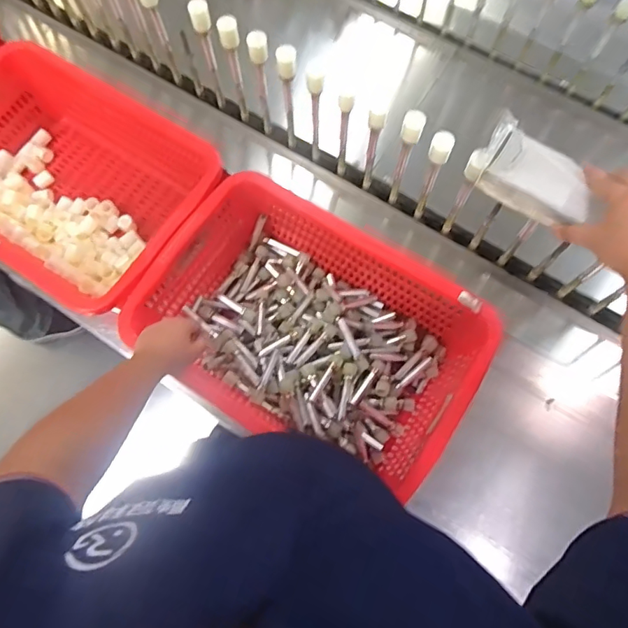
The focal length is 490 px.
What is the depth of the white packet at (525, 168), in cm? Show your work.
Endpoints: (487, 145), (586, 220)
Actual size: about 14.2 cm
Size in pixels = sqrt((586 - 487)^2 + (220 - 145)^2) = 124 px
Distance = focal length * actual size / size in pixels = 490 * 14.2 / 124 = 56.1 cm
